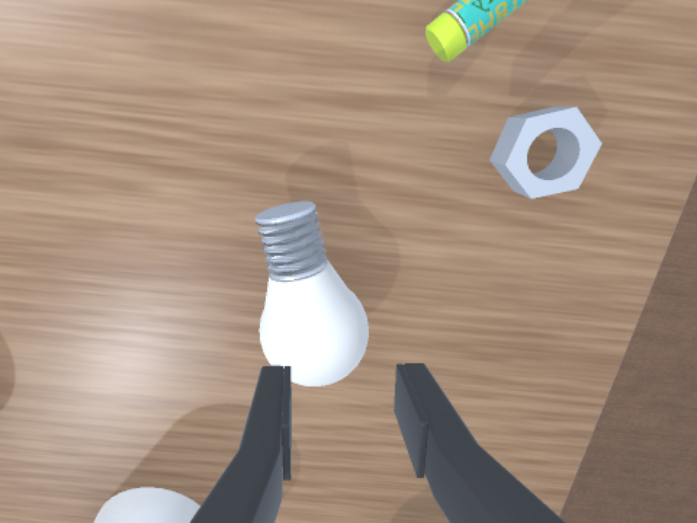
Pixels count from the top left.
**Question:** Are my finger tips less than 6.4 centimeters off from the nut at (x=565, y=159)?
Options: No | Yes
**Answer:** No

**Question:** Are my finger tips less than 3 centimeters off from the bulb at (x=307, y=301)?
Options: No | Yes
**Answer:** No

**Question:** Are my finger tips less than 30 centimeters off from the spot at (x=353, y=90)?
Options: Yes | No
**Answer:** Yes

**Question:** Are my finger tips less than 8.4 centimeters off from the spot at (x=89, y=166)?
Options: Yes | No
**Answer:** No

